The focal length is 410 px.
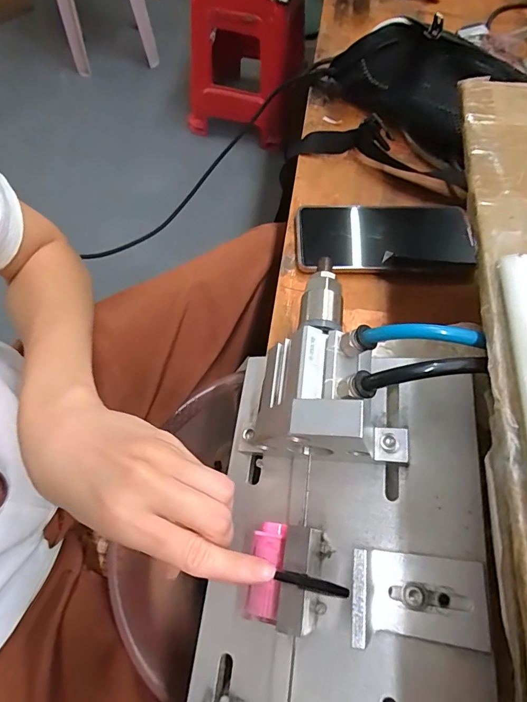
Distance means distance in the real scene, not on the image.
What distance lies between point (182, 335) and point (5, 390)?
0.173 metres

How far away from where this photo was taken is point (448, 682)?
0.686 ft

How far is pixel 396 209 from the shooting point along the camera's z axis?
15.57 inches

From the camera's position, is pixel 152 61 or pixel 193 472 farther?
pixel 152 61

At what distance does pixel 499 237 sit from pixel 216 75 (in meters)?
2.088

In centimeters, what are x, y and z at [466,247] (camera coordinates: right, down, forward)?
(19.7, -10.1, 39.1)

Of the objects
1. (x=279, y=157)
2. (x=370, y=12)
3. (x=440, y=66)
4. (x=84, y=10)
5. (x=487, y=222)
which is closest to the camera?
(x=487, y=222)

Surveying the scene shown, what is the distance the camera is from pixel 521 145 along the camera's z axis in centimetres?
26.1

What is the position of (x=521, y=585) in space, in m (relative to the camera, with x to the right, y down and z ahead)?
(0.095, 0.085, 0.154)

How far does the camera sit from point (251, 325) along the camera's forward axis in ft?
1.693

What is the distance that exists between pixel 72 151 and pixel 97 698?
2.397 meters

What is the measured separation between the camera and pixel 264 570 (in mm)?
219

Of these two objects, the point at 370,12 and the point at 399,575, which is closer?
the point at 399,575

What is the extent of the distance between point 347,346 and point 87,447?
151mm

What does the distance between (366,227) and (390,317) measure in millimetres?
90

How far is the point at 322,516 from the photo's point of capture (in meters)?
0.258

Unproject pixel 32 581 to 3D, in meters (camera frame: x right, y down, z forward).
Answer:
(-0.195, 0.193, 0.365)

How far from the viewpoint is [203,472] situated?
23.2 centimetres

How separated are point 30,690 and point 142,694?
0.095m

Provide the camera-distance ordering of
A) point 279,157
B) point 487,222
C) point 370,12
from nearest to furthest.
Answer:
point 487,222 → point 370,12 → point 279,157

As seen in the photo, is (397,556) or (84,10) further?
(84,10)

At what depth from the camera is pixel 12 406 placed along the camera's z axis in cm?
34.4

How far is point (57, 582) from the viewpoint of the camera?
413mm
